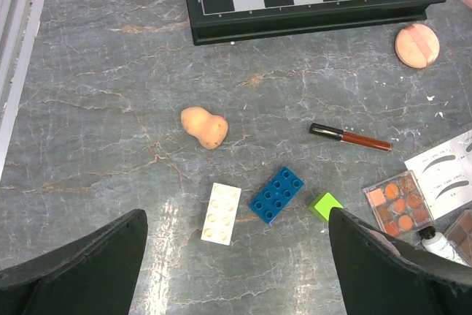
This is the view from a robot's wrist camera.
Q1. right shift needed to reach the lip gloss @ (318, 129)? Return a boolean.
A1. true

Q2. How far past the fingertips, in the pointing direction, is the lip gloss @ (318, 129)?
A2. Approx. 201mm.

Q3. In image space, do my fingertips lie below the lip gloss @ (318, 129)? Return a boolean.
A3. True.

